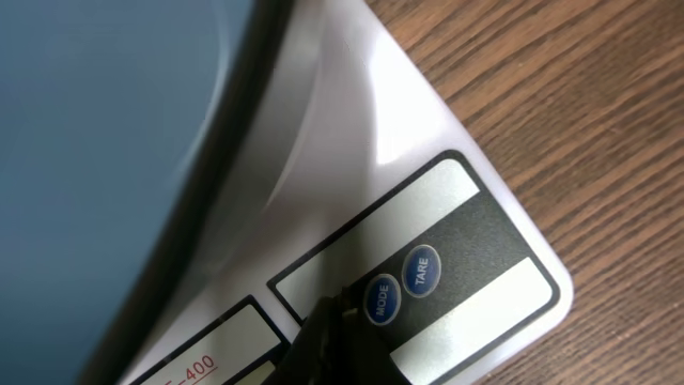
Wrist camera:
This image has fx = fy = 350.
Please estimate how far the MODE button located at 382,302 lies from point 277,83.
7.2 cm
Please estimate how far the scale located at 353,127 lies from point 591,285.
9.3 cm
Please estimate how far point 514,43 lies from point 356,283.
9.6 cm
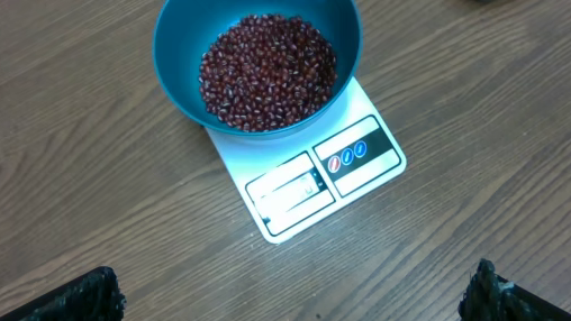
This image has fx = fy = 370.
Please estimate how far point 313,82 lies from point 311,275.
17.5 cm
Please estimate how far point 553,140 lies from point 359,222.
20.9 cm
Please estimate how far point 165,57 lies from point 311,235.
20.2 cm
